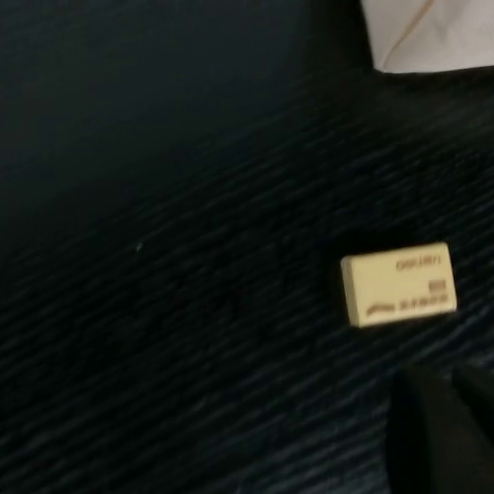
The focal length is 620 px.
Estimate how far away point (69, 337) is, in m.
0.20
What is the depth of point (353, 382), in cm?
21.1
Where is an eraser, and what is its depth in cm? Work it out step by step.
Location: (398, 283)
Opposite edges: (344, 293), (452, 277)
Span in pixels = √((452 - 344)² + (293 - 277)²) = 109 px
Actual span ≈ 3.5 cm
Distance from the camera = focal length · actual span / span in pixels = 620 · 3.5 / 109 = 19.9 cm
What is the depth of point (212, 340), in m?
0.21
